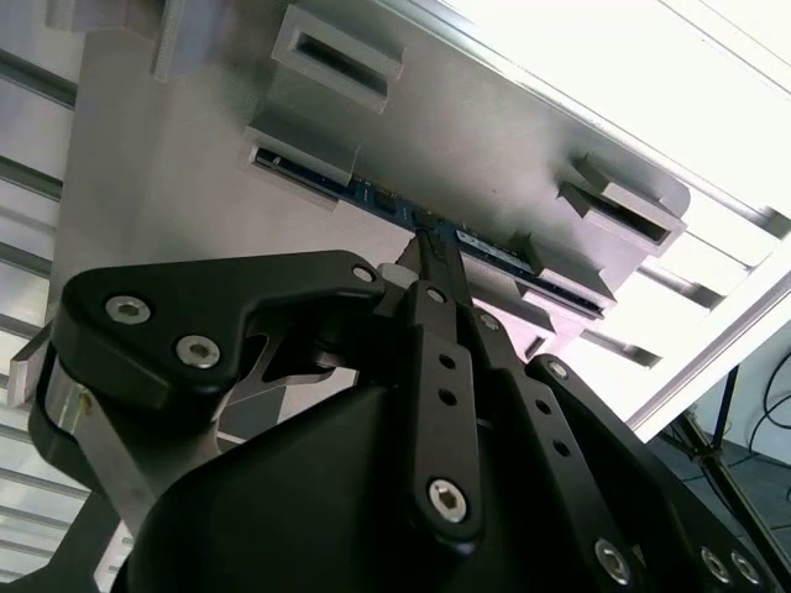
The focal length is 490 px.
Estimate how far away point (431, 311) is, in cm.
11.5
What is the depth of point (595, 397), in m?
0.12
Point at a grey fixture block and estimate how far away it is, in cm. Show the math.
Pixel: (347, 64)
Edge pixels: (279, 30), (390, 85)
Span in pixels = sqrt((390 - 279)^2 + (85 - 30)^2) = 124 px
Physical span: about 3.6 cm
Depth = focal length * physical span / span in pixels = 490 * 3.6 / 124 = 14.2 cm
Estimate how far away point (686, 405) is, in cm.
25.3
